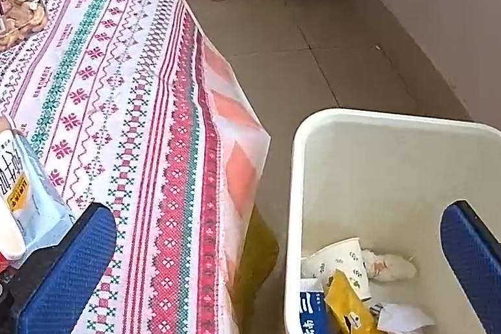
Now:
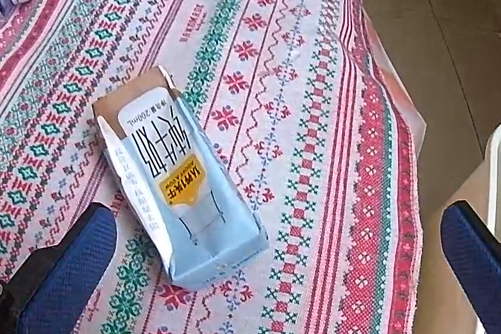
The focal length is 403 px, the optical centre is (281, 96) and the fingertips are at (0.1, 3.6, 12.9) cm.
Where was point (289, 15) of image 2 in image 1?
[114, 62]
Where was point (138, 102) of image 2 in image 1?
out of view
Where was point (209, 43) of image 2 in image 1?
[51, 95]
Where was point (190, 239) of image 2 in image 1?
[23, 232]
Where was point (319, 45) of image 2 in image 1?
[136, 82]
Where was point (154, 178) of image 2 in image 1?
[4, 195]
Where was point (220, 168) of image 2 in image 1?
[40, 179]
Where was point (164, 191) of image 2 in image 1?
[10, 202]
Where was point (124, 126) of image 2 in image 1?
out of view
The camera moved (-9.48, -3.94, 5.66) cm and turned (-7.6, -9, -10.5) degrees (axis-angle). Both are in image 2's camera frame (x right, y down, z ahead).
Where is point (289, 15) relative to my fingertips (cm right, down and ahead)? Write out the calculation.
In image 1: (114, 62)
Lens distortion: too large to triangulate
Depth: about 31.2 cm
Right of the camera = (x - centre x) * depth / focal length = (289 - 281) * 31.2 / 403 = 0.6 cm
Down from the camera = (y - centre y) * depth / focal length = (15 - 96) * 31.2 / 403 = -6.3 cm
Offset = (right, down, depth) - fingertips = (0.6, -6.3, 31.2) - (0.1, 3.6, 12.9) = (0.5, -9.9, 18.3) cm
Would closing now pinch that exact spot? no
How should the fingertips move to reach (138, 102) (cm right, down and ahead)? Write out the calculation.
In image 1: out of view, so can't triangulate
Depth: about 22.2 cm
Right of the camera: about -8.3 cm
Down from the camera: about 0.4 cm
Offset = (right, down, depth) - fingertips = (-8.3, 0.4, 22.2) - (0.1, 3.6, 12.9) = (-8.4, -3.2, 9.3) cm
Would closing now pinch that exact spot? no
